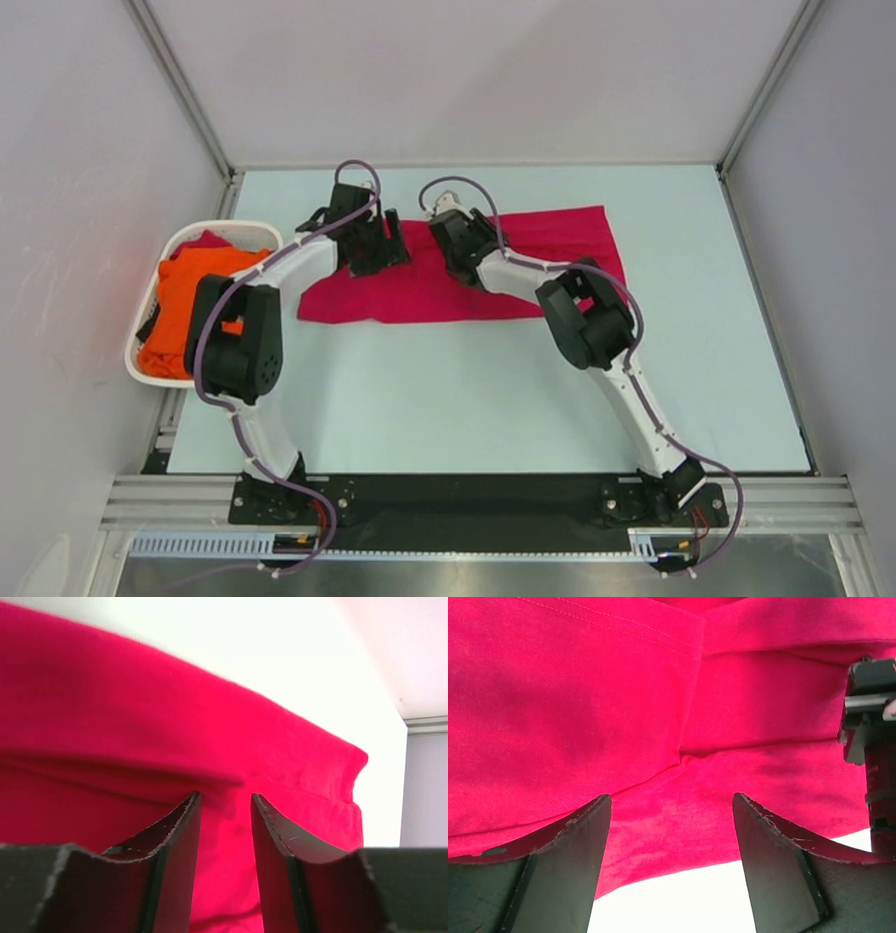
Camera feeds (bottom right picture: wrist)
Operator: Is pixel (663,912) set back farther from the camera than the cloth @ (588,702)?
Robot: yes
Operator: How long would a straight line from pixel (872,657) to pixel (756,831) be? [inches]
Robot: Close to 9.0 inches.
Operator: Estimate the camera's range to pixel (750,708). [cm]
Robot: About 21.8 centimetres.
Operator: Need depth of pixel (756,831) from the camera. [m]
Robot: 0.109 metres or so.
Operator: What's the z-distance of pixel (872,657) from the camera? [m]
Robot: Depth: 0.239 metres.
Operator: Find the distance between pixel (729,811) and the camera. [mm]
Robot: Depth: 235 millimetres.
